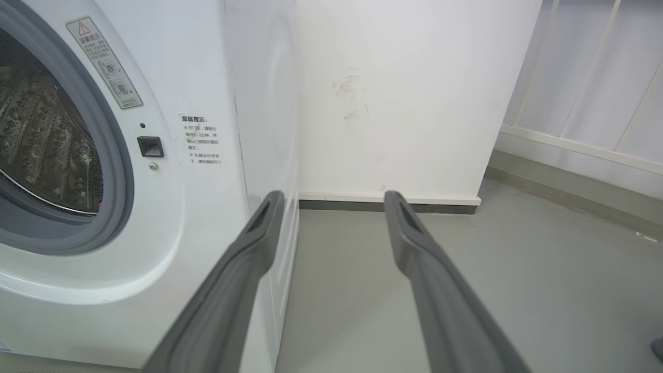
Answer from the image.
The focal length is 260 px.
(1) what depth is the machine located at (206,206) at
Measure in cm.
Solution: ~27.8 cm
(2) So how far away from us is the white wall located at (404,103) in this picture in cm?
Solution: ~82.2 cm
